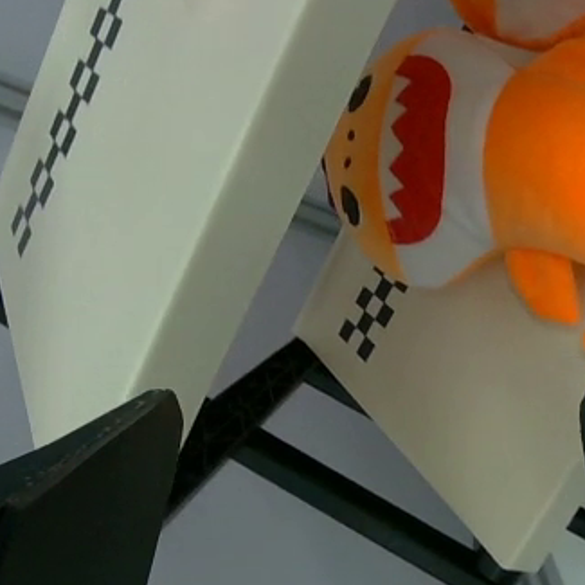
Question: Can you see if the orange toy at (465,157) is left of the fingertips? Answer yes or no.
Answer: no

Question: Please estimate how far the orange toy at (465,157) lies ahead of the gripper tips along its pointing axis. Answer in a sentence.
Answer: The gripper's remaining advance to be level with the orange toy at (465,157) is 6.3 inches.

